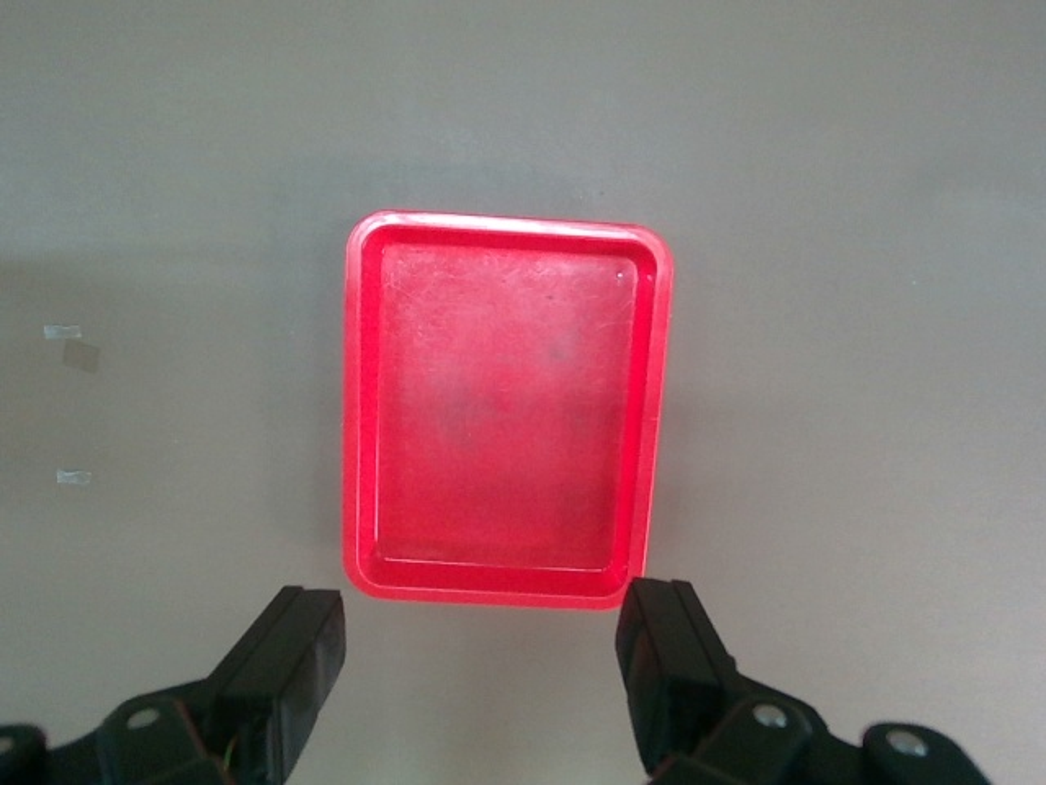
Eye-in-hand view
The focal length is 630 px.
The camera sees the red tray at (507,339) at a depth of 54.9 cm.
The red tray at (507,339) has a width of 26.3 cm.
